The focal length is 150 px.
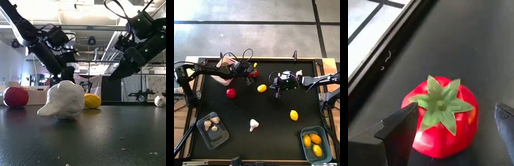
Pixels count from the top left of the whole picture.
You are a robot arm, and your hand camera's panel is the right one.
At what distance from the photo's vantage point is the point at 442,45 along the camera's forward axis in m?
0.215

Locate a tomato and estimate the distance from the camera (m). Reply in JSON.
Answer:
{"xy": [440, 114], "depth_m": 0.113}

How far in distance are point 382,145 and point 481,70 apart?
155 millimetres

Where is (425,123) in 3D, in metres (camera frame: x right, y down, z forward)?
(-0.004, 0.030, 0.112)

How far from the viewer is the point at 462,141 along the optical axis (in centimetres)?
11.6

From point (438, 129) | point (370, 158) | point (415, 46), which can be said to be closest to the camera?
point (370, 158)

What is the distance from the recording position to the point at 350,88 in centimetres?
19.6

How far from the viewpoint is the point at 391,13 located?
5.472ft

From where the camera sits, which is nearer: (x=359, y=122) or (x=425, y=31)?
(x=359, y=122)

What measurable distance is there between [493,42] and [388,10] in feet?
5.772

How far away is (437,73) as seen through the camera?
0.195 metres

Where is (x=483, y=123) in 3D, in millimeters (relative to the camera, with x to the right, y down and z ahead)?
(56, 43, 155)

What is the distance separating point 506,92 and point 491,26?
4.11 inches

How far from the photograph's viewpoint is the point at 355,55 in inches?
58.60

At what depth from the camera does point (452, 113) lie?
0.112 meters

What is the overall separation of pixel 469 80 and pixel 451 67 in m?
0.031

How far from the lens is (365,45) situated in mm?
1527

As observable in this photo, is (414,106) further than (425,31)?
No
